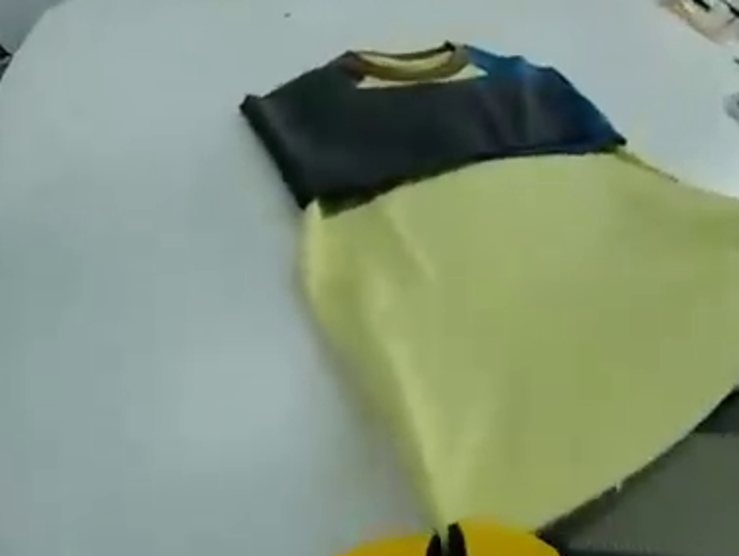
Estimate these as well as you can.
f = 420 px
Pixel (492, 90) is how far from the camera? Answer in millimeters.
386

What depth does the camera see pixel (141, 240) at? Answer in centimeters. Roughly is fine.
28

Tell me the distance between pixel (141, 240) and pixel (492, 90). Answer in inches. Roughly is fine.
14

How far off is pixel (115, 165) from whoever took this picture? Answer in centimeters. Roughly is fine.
32

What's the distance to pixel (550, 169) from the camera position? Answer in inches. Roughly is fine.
13

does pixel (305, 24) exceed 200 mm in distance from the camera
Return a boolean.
True

